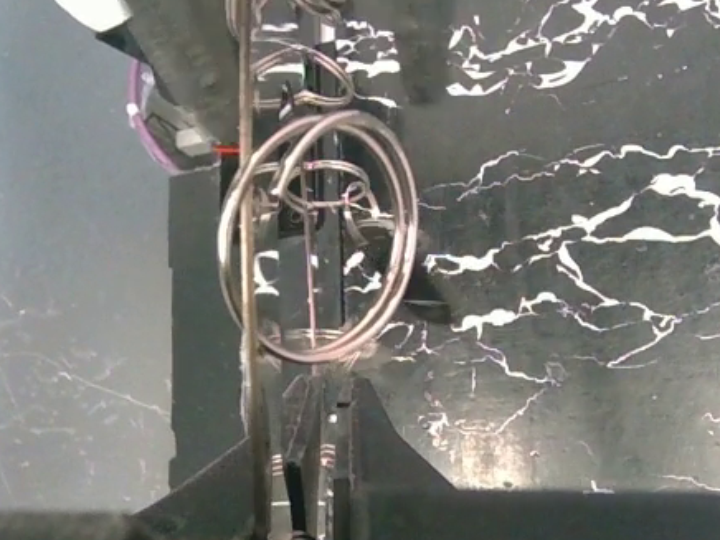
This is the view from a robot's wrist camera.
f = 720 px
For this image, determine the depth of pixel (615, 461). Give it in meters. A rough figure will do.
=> 0.35 m
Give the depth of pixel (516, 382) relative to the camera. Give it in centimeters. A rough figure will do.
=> 37 cm
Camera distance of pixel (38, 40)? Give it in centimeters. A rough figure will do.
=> 58 cm
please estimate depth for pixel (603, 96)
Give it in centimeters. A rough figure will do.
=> 39 cm
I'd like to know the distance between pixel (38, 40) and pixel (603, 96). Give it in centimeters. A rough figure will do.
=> 44 cm
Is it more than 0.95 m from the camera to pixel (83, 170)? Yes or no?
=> no
